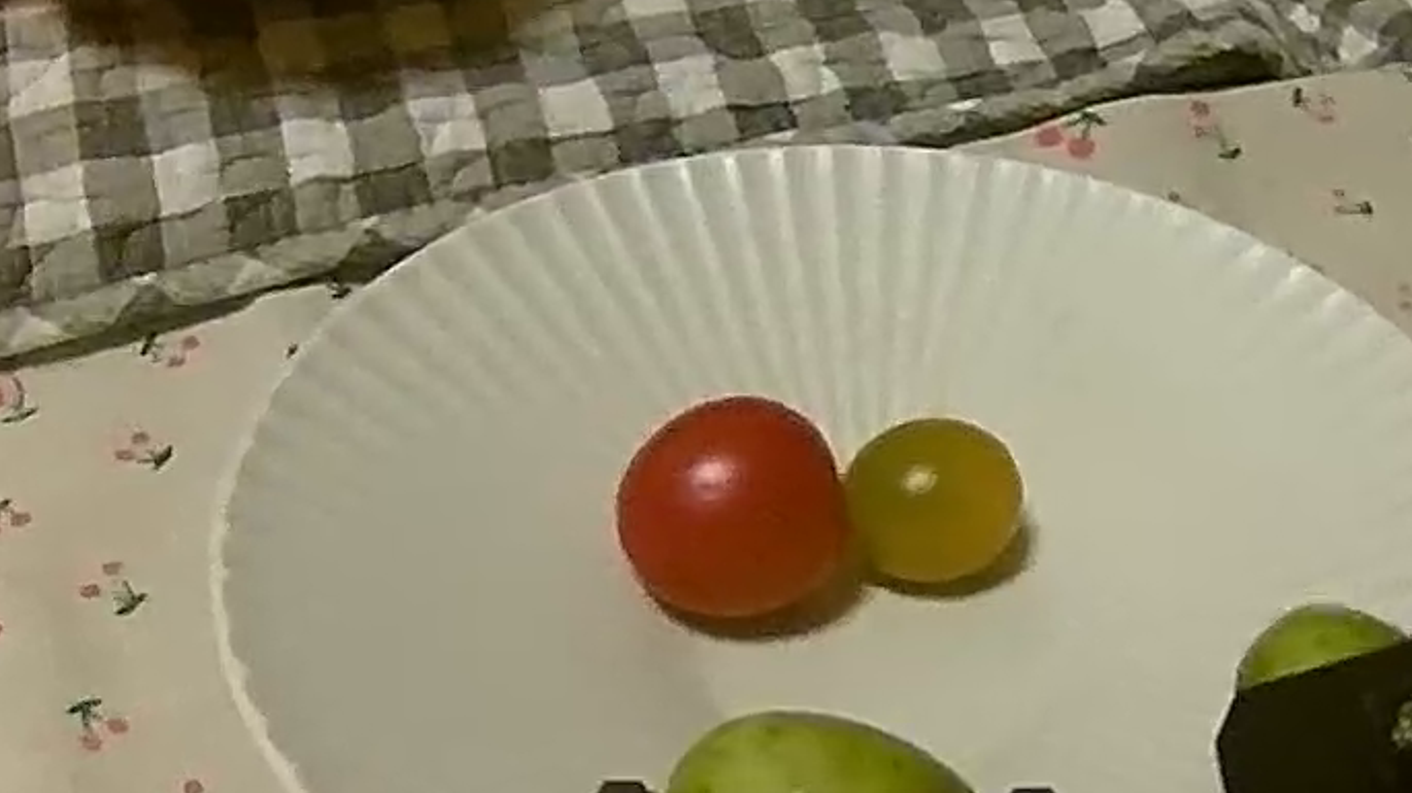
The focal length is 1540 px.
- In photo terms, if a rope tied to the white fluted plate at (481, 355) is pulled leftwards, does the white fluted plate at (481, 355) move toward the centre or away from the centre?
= away from the centre
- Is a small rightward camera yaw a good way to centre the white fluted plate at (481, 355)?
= no
